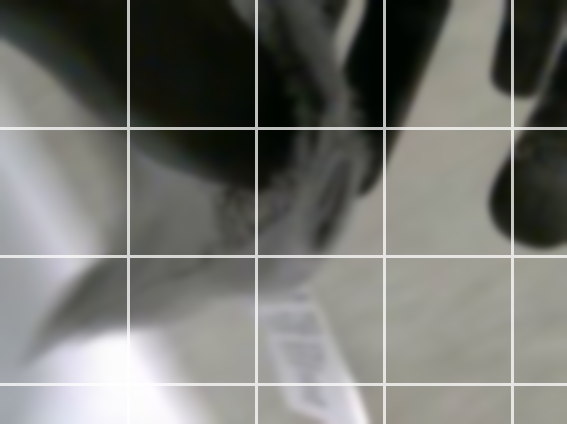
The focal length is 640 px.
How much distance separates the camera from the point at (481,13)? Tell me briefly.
The point at (481,13) lies at roughly 568 millimeters from the camera.

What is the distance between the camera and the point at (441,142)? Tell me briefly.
The distance between the lens and the point at (441,142) is 576 millimeters.

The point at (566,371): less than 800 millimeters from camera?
yes

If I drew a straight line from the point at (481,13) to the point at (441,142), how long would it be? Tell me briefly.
The Euclidean distance from the point at (481,13) to the point at (441,142) measures 119 millimeters.

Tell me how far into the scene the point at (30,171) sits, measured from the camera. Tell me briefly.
Measured from the camera, the point at (30,171) is 706 millimeters away.

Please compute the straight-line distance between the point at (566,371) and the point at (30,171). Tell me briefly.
distance from the point at (566,371) to the point at (30,171) is roughly 579 millimeters

